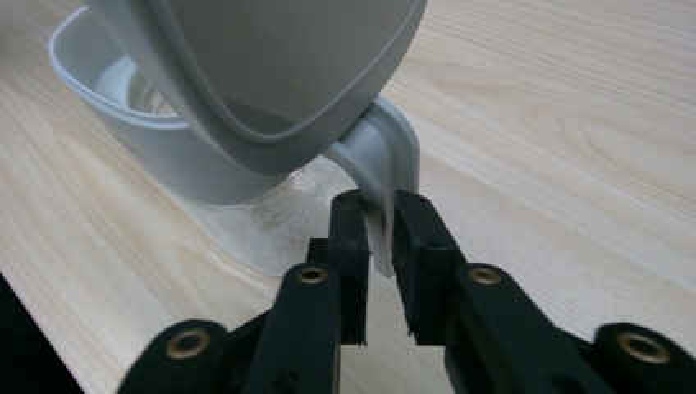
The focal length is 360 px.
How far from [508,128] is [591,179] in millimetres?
51

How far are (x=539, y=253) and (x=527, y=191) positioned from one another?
0.115 feet

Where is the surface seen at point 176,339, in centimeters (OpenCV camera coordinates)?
(-2.8, 2.3, 5.8)

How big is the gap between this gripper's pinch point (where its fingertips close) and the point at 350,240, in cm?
3.5

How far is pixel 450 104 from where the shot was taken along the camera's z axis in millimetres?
221

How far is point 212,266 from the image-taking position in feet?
0.568

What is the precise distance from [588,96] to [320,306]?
23.1 cm

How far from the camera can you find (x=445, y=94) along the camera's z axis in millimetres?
225

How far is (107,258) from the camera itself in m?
0.180

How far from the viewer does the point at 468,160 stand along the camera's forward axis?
0.197 meters

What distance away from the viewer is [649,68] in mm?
225

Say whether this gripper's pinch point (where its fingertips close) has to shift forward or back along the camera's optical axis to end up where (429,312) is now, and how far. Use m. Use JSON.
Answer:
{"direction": "back", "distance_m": 0.036}

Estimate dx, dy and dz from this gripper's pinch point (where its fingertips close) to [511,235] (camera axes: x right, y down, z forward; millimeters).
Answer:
(70, 12, 59)

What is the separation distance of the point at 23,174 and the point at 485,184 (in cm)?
27.0

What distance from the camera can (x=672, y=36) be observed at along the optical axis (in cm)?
23.9

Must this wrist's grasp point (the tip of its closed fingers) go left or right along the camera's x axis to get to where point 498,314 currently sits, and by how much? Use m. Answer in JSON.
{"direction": "right", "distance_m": 0.017}

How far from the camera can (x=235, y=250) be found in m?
0.174

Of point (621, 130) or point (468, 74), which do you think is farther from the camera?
point (468, 74)

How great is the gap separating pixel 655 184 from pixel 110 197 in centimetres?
29.2

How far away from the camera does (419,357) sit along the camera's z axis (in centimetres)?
14.6

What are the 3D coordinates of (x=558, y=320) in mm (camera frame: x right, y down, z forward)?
(89, 53, 150)

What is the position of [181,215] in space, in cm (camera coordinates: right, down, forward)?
(-8.9, 1.0, 19.0)

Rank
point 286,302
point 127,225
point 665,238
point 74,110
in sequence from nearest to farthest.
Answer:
point 286,302 < point 665,238 < point 127,225 < point 74,110

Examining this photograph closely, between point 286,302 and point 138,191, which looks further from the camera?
point 138,191

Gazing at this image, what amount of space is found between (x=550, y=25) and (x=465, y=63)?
7.6 centimetres

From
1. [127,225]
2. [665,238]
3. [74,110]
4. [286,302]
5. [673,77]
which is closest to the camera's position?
[286,302]

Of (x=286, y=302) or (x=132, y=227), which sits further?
(x=132, y=227)
